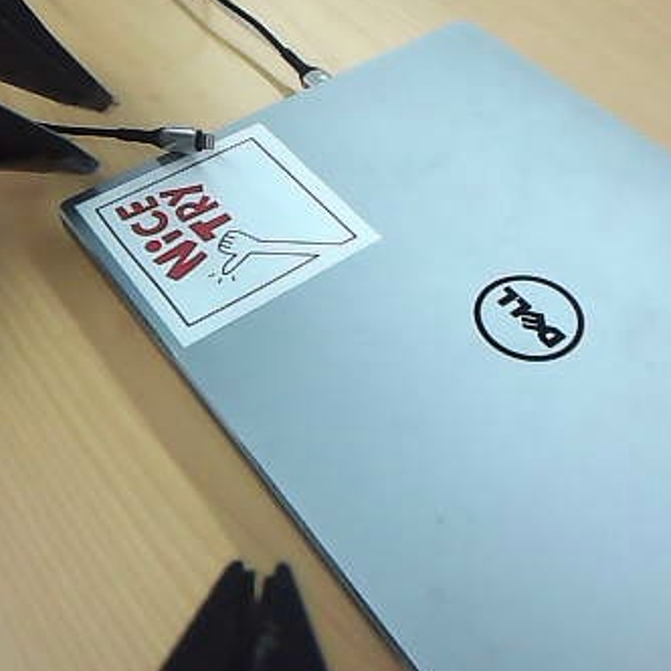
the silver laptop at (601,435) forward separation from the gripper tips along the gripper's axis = 16.6 centimeters.
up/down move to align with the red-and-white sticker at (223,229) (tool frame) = Down by 10.4 centimeters.
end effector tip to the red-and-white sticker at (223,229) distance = 27.7 centimeters.
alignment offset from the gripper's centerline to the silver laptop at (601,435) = Right by 8.9 centimeters, down by 13.1 centimeters.
